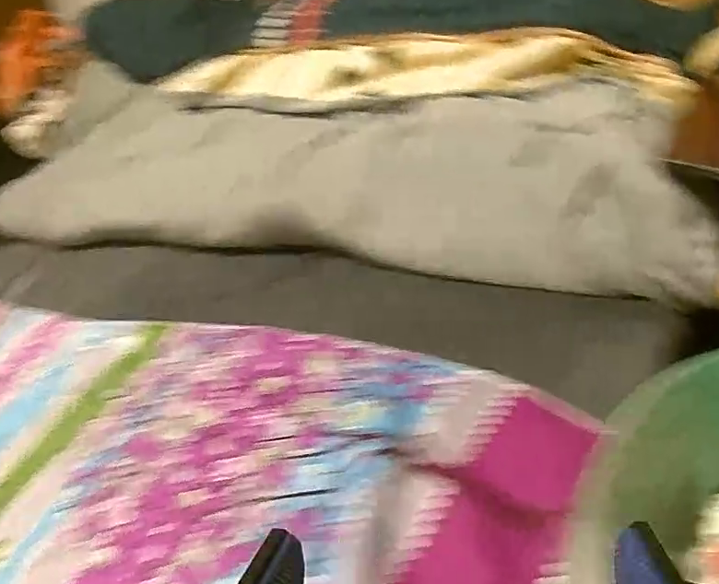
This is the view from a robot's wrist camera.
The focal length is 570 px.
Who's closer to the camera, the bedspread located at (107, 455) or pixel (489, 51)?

the bedspread located at (107, 455)

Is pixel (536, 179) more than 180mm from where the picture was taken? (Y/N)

Y

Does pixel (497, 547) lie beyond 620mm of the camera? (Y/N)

N

